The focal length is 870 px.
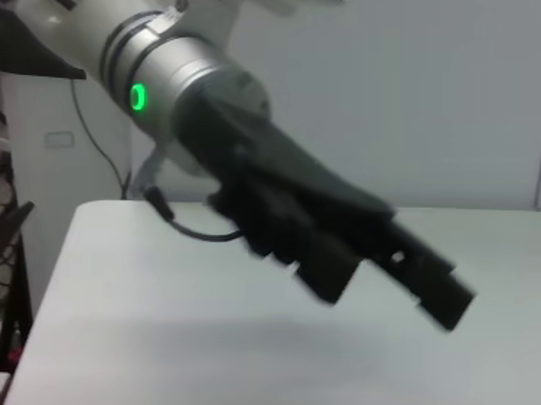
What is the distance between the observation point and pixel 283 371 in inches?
20.23

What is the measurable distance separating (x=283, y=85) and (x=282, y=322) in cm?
32.1

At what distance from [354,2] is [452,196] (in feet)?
0.731

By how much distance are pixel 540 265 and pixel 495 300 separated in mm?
101

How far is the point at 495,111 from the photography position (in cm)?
86.4

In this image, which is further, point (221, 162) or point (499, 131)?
point (499, 131)

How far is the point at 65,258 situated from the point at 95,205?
0.464 feet

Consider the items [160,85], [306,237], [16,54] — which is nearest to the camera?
[306,237]

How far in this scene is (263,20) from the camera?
2.683 feet

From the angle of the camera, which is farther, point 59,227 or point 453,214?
point 59,227

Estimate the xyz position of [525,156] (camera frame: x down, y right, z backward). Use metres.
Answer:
(-0.047, 0.262, -0.881)

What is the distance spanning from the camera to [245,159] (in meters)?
0.416

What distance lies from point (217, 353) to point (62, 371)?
8.8 centimetres

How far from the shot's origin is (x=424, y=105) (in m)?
0.856

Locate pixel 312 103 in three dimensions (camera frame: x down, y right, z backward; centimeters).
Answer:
(-9.7, 4.0, -84.7)

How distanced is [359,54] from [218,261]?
272 millimetres

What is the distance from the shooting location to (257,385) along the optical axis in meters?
0.495

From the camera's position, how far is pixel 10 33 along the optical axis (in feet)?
5.732

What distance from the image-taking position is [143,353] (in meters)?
0.529

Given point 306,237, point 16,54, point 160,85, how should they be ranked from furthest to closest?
point 16,54, point 160,85, point 306,237

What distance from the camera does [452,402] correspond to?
480 millimetres

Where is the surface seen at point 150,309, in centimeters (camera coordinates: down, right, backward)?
(7.1, -7.9, -59.1)

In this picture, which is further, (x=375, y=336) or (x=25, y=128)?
(x=25, y=128)
